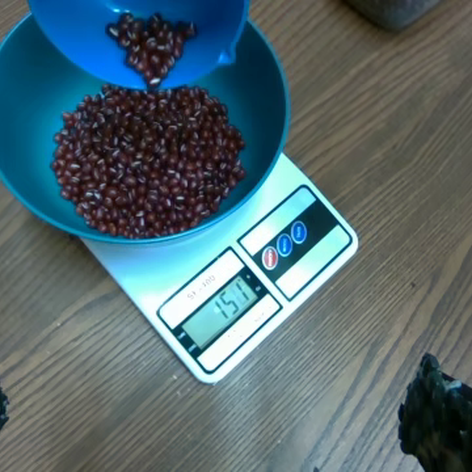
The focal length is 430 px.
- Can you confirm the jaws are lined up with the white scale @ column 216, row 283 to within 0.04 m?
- No.
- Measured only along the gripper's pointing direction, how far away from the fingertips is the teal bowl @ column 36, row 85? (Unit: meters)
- 0.210 m.
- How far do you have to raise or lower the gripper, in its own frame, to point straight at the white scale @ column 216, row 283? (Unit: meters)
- 0.083 m down.
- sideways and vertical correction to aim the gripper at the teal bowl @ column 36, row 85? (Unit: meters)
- 0.110 m left, 0.041 m up.
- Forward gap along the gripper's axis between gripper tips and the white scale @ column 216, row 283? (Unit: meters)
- 0.175 m.
